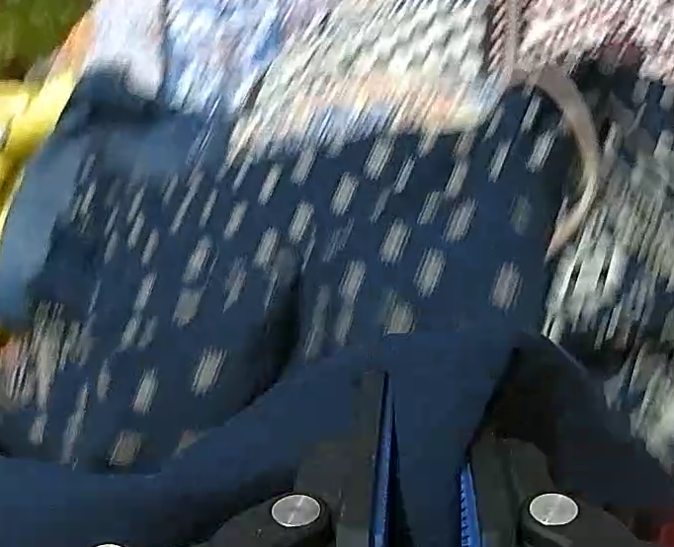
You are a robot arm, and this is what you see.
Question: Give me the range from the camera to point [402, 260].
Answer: About 268 mm from the camera.

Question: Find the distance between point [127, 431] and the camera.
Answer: 263 mm or so.

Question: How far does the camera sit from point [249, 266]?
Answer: Roughly 306 mm.

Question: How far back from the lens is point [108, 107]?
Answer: 563 mm from the camera.

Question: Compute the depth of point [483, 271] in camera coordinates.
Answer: 244 mm from the camera.

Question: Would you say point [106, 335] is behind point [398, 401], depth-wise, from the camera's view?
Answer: yes

